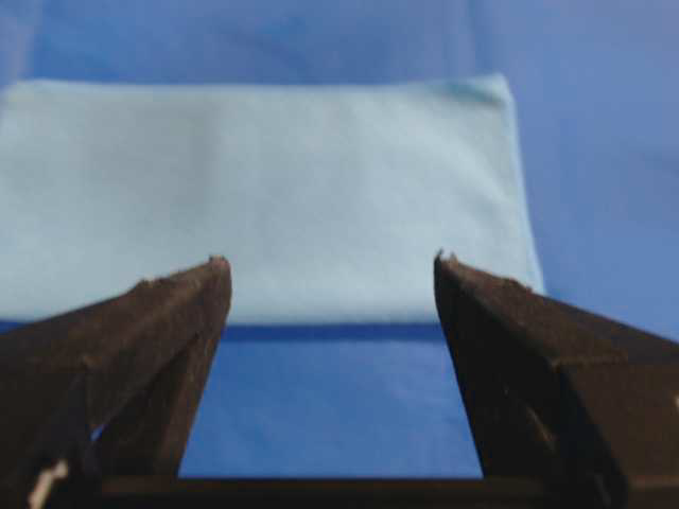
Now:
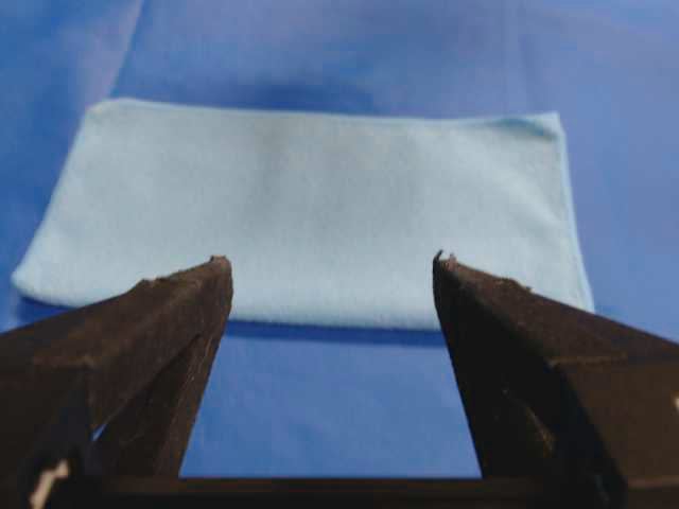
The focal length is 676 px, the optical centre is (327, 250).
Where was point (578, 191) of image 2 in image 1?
[528, 163]
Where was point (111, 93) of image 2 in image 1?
[22, 71]
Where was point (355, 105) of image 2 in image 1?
[294, 74]
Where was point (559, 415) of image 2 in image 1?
on the gripper
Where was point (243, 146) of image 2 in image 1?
[175, 128]
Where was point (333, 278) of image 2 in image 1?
[282, 275]
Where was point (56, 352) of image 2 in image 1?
on the gripper
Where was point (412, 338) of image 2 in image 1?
[366, 334]
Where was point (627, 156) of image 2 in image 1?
[576, 121]
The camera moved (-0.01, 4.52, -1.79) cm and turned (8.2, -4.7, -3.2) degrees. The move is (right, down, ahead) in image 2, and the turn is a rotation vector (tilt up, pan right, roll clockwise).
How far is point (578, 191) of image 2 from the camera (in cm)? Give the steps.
Same point in image 1: (528, 163)
Lens distortion: small
With the camera's turn undone = (528, 163) rotated by (-8.2, 4.7, 3.2) degrees = (590, 272)
Parallax in y = 272 - 191 = 81 px
Pixels from centre = 272 - 250 = 22 px
Depth = (focal length · move down - pixels from centre · move ahead) / parallax = (676 · 4.52 - 22 · (-1.79)) / 81 = (3055.52 - (-39.38)) / 81 = 3094.9 / 81 = 38.2 cm
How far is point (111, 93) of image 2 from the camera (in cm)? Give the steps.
Same point in image 1: (22, 71)
Lens distortion: small
With the camera's turn undone = (22, 71) rotated by (-8.2, 4.7, 3.2) degrees = (101, 161)
Parallax in y = 161 - 93 = 68 px
Pixels from centre = 161 - 250 = -89 px
Depth = (focal length · move down - pixels from centre · move ahead) / parallax = (676 · 4.52 - (-89) · (-1.79)) / 68 = (3055.52 - 159.31) / 68 = 2896.21 / 68 = 42.6 cm
